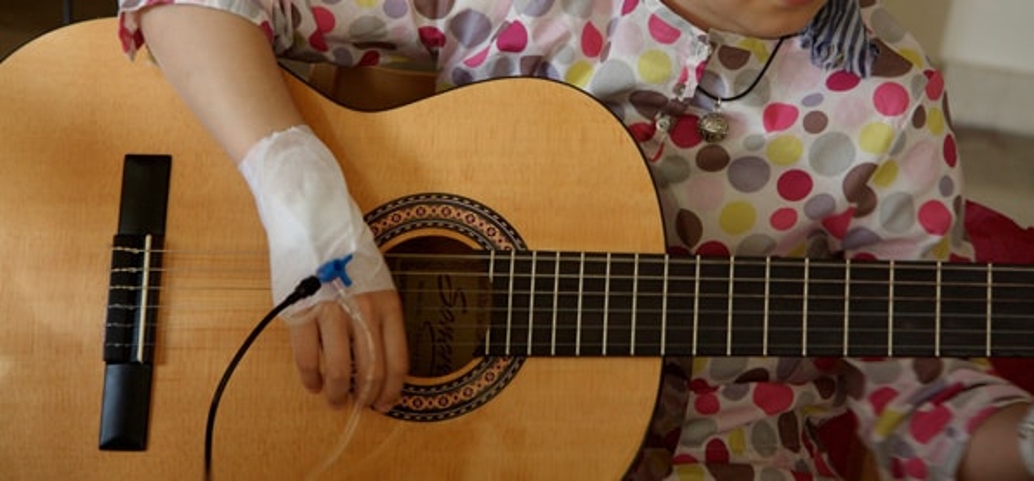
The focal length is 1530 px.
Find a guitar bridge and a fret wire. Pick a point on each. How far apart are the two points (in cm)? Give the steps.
Guitar bridge: pixel (132, 304), depth ≈ 91.6 cm
Fret wire: pixel (531, 301), depth ≈ 92.9 cm
Offset across the image ≈ 23.9 cm
Depth offset = 92.9 - 91.6 = 1.3 cm
Total distance = sqrt(offset across the image^2 + depth offset^2) = sqrt(23.9^2 + 1.3^2) = 23.9 cm
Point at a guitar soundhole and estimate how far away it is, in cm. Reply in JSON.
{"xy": [445, 301], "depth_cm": 94.0}
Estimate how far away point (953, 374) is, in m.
1.029
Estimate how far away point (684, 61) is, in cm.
97.3
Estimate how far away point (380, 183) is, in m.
0.932
